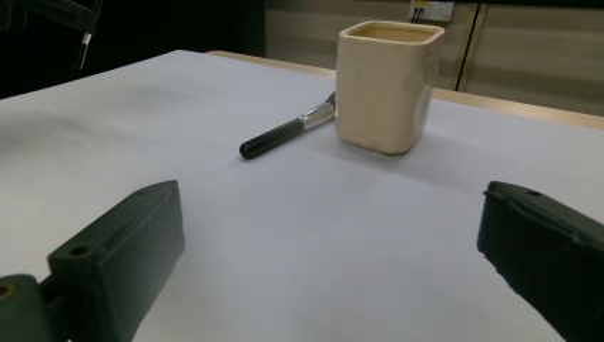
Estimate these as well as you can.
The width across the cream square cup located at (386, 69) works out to 87 mm.
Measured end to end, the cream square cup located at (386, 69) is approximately 133 mm.
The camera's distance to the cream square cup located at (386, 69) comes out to 260 mm.
